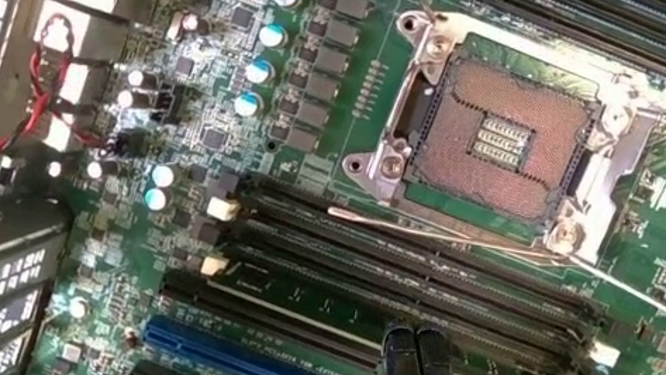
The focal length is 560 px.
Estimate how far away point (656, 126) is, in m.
0.19
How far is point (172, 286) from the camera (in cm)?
20.7
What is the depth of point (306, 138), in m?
0.20
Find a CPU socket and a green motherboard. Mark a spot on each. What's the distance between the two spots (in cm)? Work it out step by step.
CPU socket: pixel (509, 134), depth ≈ 20.6 cm
Green motherboard: pixel (389, 42), depth ≈ 20.4 cm
Offset across the image ≈ 5.6 cm
Depth offset = 20.6 - 20.4 = 0.2 cm
Distance = √(offset across the image² + depth offset²) = √(5.6² + 0.2²) = 5.6 cm
